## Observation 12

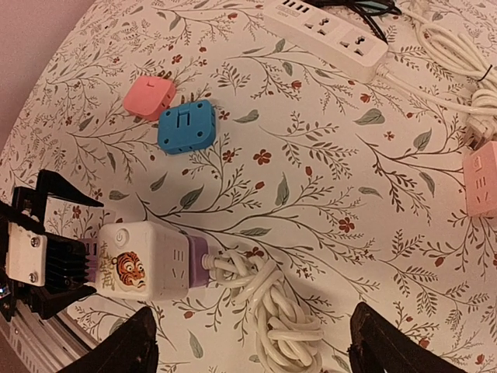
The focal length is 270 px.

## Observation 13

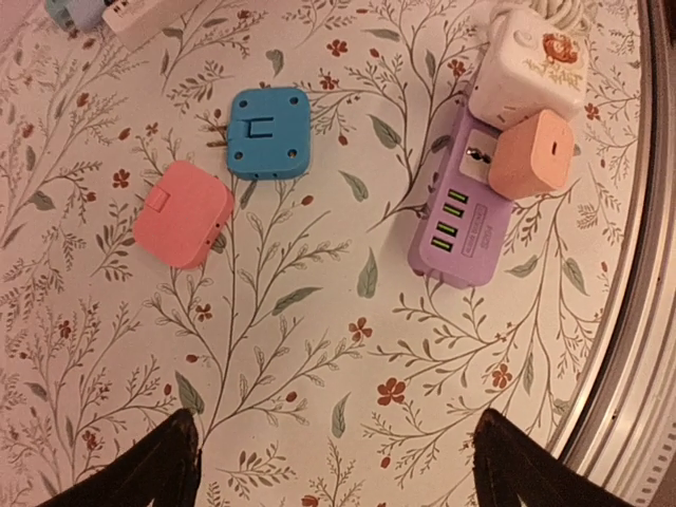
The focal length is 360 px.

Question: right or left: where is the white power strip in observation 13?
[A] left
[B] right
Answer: [A]

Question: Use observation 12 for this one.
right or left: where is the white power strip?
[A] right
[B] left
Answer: [A]

